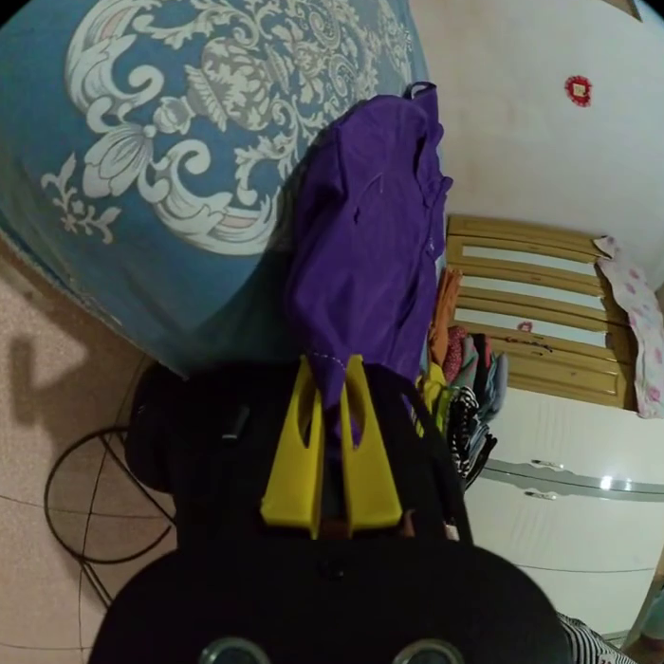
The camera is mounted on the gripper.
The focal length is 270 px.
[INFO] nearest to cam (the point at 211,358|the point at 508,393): the point at 211,358
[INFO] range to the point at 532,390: 76.8 in
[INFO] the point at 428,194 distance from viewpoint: 30.8 in
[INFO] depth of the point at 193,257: 7.2 in
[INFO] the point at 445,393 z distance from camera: 44.8 in
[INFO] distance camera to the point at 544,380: 76.8 in
